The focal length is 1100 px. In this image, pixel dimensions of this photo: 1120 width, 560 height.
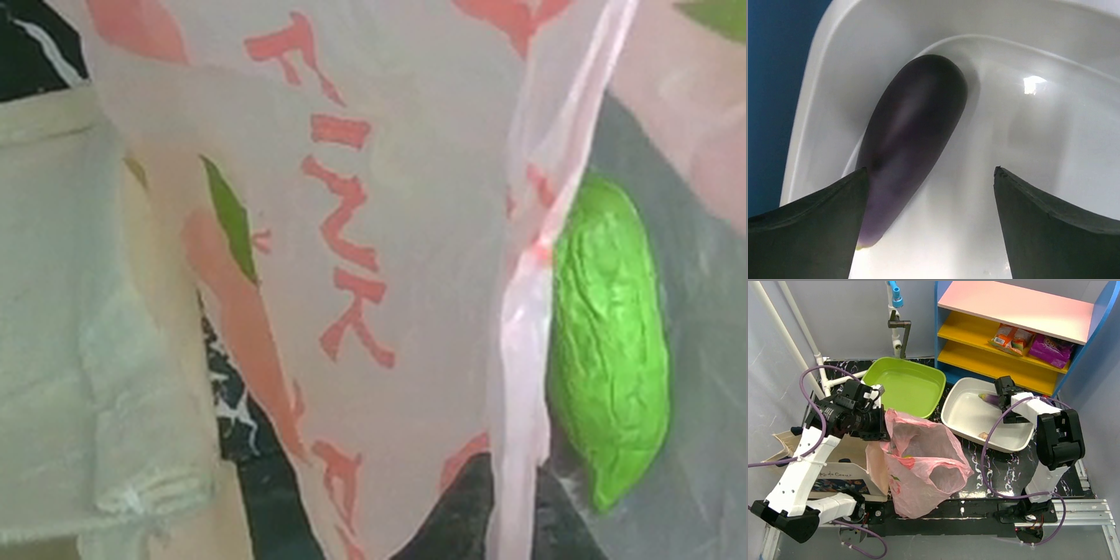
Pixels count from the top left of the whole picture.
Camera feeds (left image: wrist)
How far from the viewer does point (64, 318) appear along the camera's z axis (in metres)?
0.19

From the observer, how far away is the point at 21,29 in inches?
13.39

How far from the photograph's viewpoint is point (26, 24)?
340 mm

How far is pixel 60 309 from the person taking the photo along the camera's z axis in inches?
7.77

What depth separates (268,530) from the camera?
42.3 centimetres
